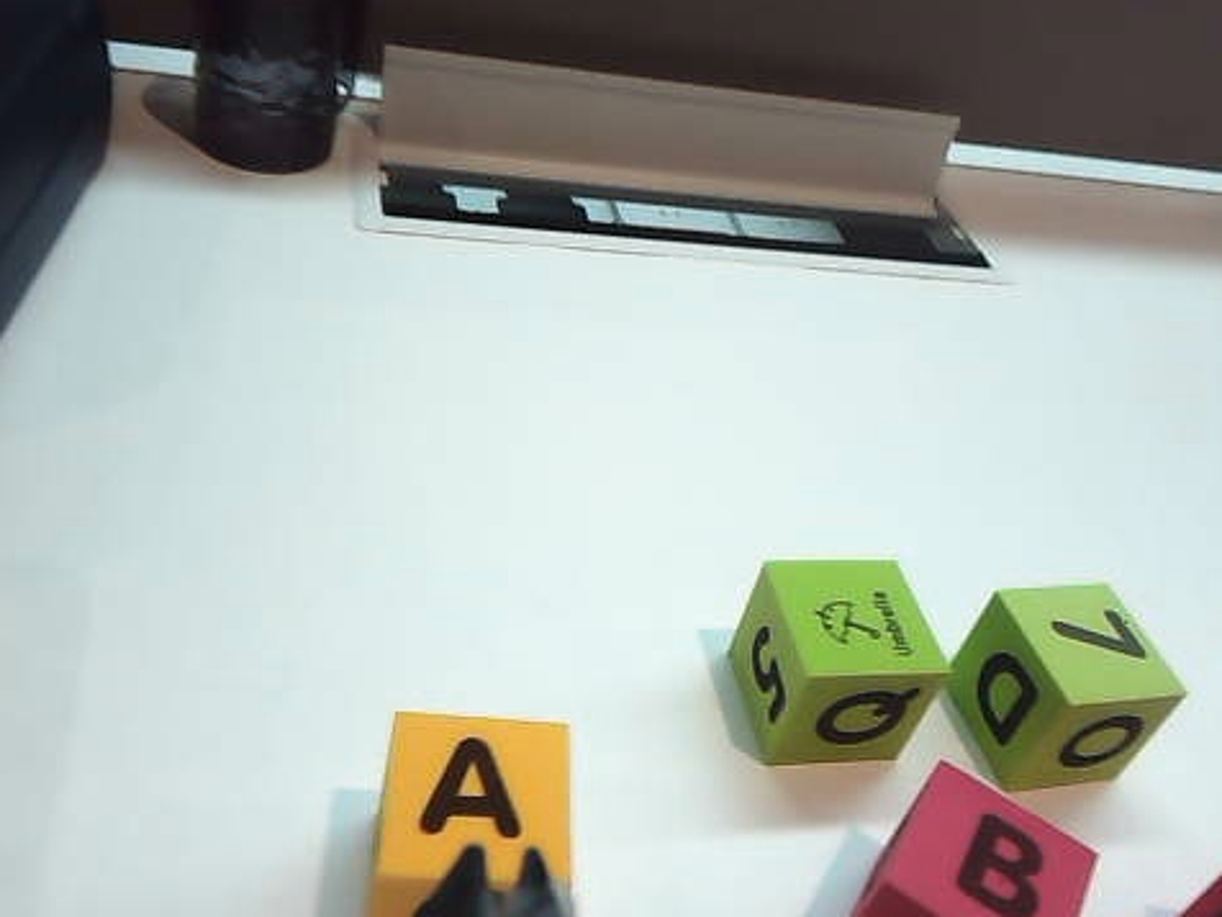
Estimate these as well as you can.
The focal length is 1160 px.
> To grasp the lime-green cube at 838,661, what opening width is needed? Tell me briefly.
The span of the lime-green cube at 838,661 from edge to edge is 2.9 in.
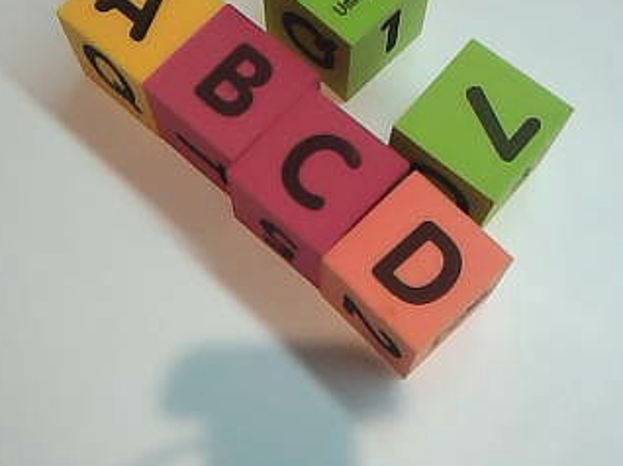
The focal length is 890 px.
> To grasp the magenta block at 314,171, what opening width is needed? Tell me briefly.
The span of the magenta block at 314,171 from edge to edge is 2.0 in.
